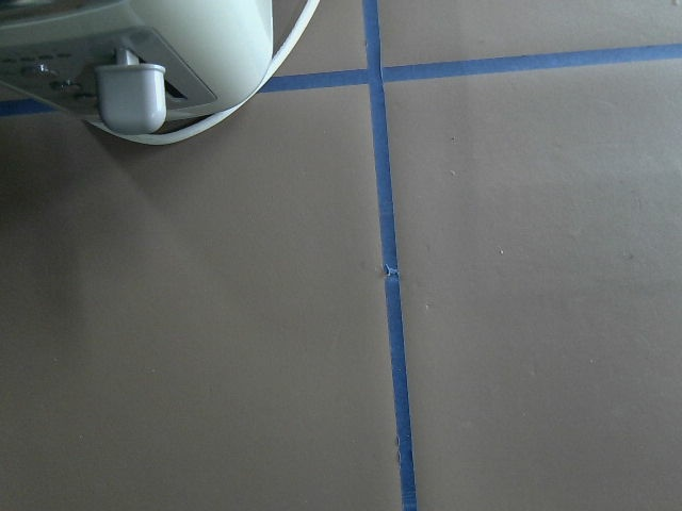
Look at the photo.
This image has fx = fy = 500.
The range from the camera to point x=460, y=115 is 32.7 centimetres.
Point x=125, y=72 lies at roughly 19.3 centimetres from the camera.
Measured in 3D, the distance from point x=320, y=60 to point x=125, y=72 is 16.1 centimetres.
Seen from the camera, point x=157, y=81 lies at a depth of 19.5 centimetres.
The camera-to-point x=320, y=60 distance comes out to 32.5 centimetres.
